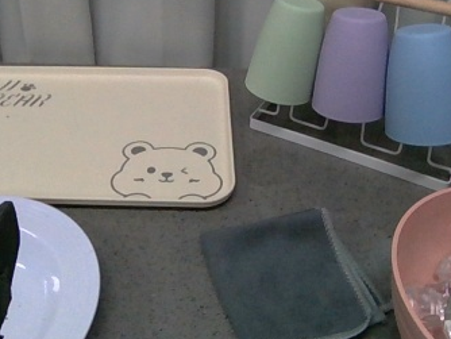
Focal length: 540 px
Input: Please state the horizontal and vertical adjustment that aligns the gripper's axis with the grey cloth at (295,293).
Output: 80 mm right, 291 mm down
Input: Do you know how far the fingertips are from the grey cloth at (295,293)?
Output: roughly 375 mm
